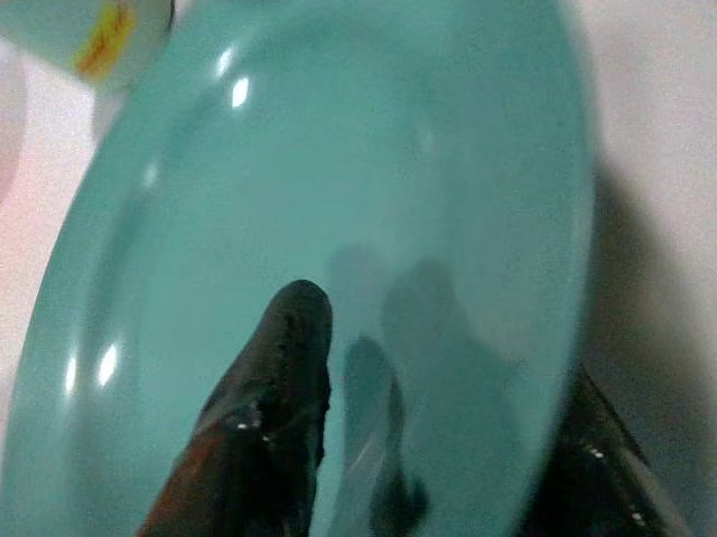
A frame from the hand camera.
Q: depth from camera for the spot at <31, 53>
Roughly is fine. Tell me briefly.
A: Maybe 21 centimetres.
Q: Verify: the spot at <138, 360> has smaller depth from the camera than the spot at <388, 81>. Write 1 for yes and 0 for no.
A: 0
Q: Compute the depth of the spot at <272, 262> in camera coordinates. Roughly is fine. Tell me briefly.
A: The camera is 14 centimetres from the spot at <272, 262>.
